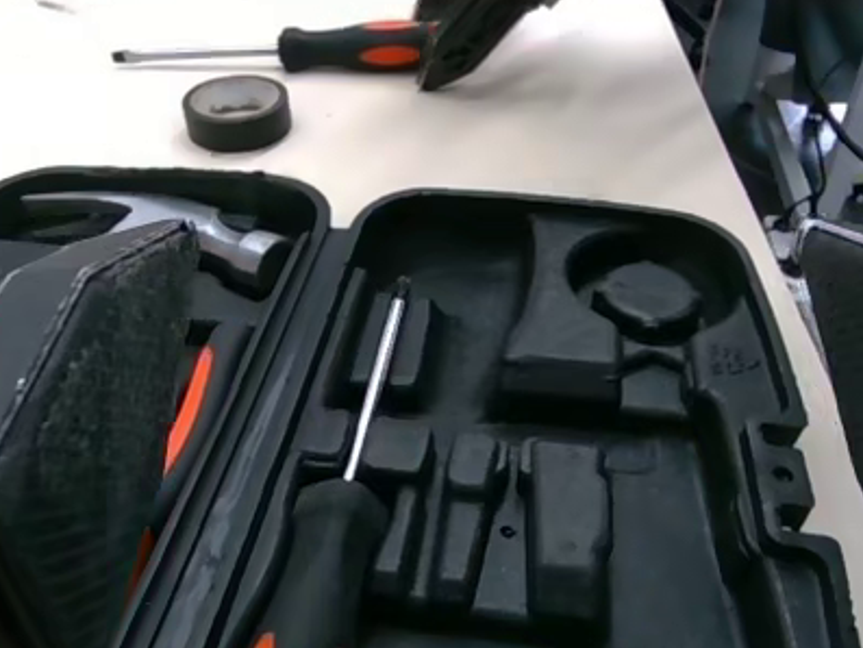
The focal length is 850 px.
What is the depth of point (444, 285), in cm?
30.8
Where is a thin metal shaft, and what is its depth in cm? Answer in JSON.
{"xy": [403, 285], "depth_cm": 28.6}
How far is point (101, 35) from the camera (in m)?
0.507
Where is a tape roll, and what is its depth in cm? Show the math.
Pixel: (233, 111)
Edge pixels: (185, 113), (290, 113)
Apparent span = 290 − 185 = 105 px
Real span ≈ 4.8 cm
Depth = focal length × real span / apparent span = 850 × 4.8 / 105 = 38.9 cm
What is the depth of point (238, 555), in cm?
19.8
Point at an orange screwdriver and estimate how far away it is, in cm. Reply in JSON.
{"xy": [379, 46], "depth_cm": 44.8}
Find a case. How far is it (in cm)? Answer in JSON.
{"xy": [3, 616], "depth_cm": 5.9}
